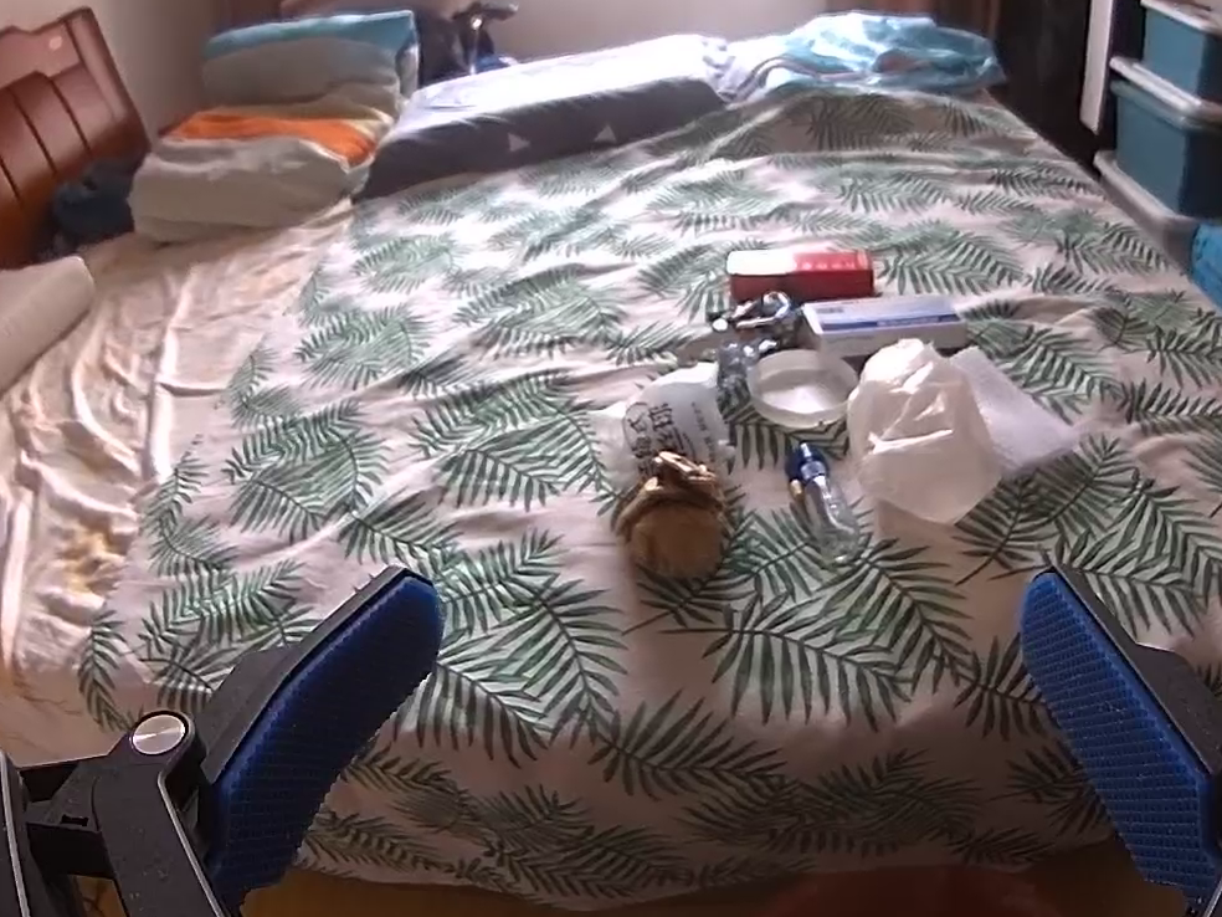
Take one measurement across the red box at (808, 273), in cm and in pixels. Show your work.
Real size ≈ 14.0 cm
Opposite edges: (728, 279), (873, 270)
Size in pixels = √((873 - 728)² + (279 - 270)²) = 145 px
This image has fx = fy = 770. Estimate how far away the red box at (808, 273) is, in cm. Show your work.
Depth = focal length × real size / size in pixels = 770 × 14.0 / 145 = 74.3 cm
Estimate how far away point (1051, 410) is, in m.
0.565
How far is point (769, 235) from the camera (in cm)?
86.0
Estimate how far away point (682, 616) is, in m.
0.453
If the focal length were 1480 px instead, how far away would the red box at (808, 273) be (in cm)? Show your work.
Depth = focal length × real size / size in pixels = 1480 × 14.0 / 145 = 142.9 cm
